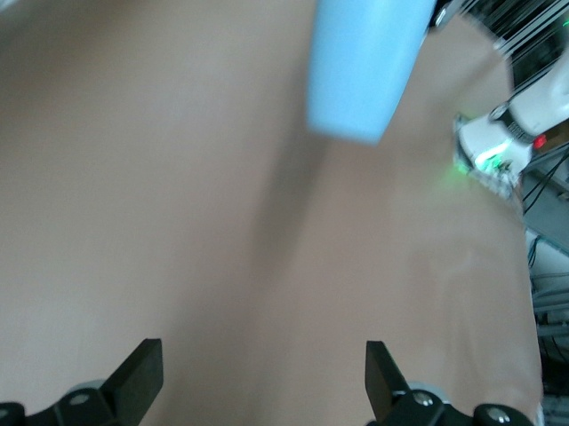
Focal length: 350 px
What planar nudge makes the fingers point straight at the light-blue cup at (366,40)? A rough figure will do.
Correction is 76 millimetres right and 199 millimetres up.
how far do the fingers have to go forward to get to the light-blue cup
A rough figure will do.
Around 140 millimetres to go.
